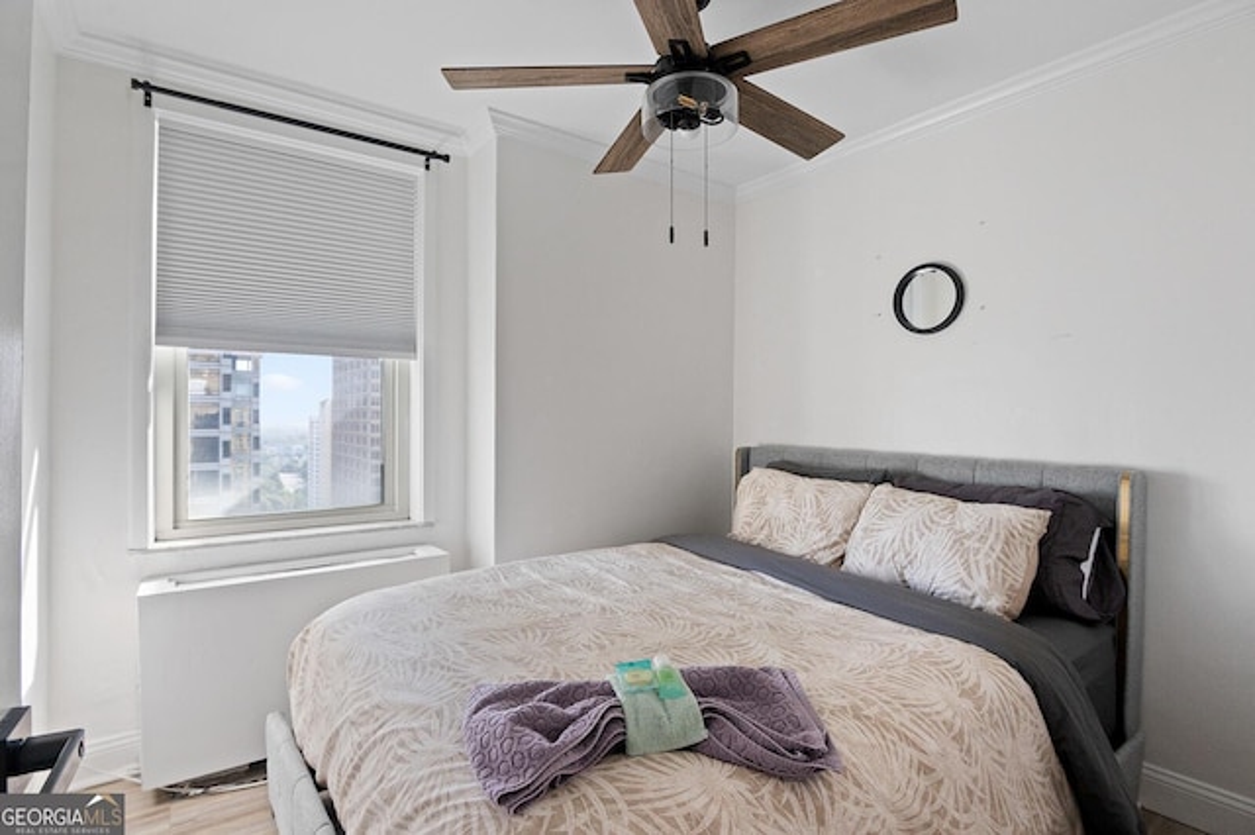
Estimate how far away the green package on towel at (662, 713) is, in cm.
115.1
